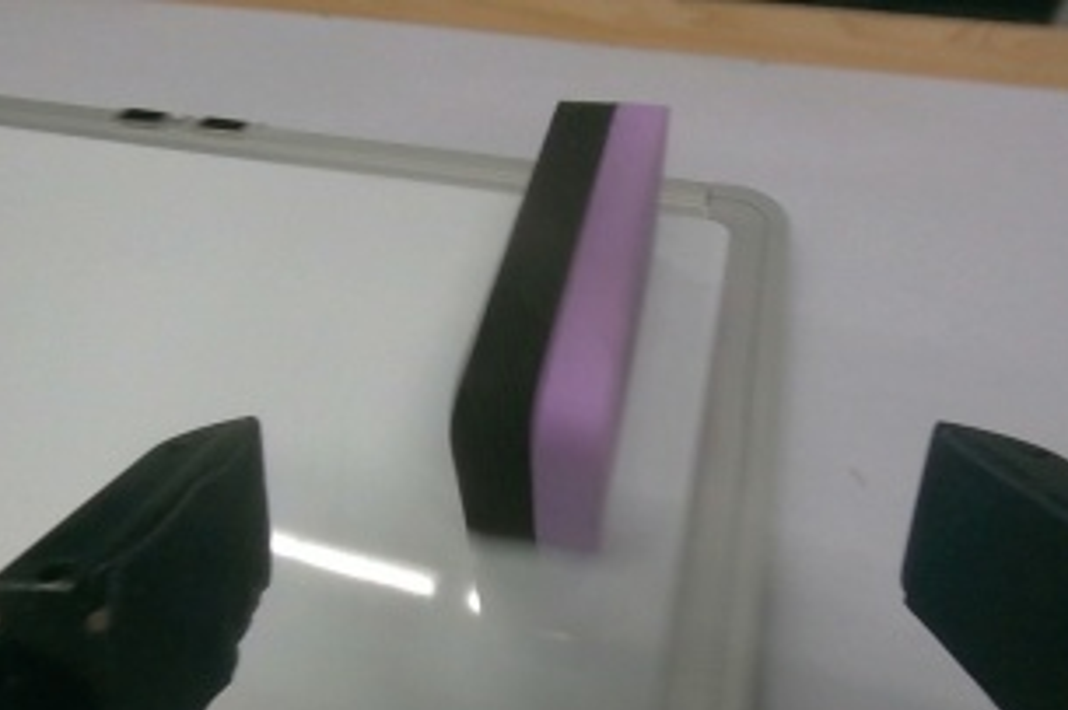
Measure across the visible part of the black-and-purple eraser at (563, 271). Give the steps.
True size: about 11.0 cm
Edges: (513, 541), (595, 101)
Size in pixels = sqrt((595 - 513)^2 + (541 - 101)^2) = 448 px
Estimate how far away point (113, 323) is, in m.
0.221
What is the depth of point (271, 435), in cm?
19.3
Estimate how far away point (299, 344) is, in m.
0.212
